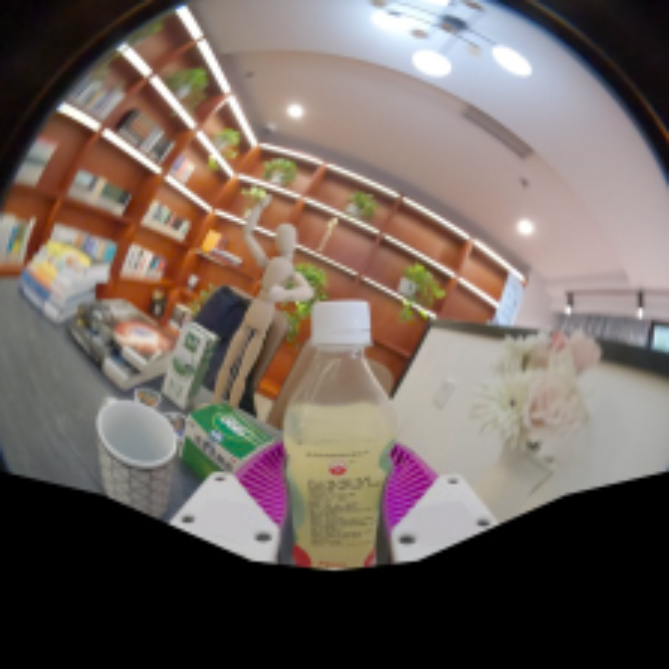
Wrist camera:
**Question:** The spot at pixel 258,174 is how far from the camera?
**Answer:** Estimated at 91.5 inches.

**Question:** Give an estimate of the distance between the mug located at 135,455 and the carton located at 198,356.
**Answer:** Looks like 7.7 inches.

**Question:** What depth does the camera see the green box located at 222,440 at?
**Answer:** The green box located at 222,440 sits about 9.7 inches away.

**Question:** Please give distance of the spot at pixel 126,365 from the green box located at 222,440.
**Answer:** About 9.3 inches, straight-line.

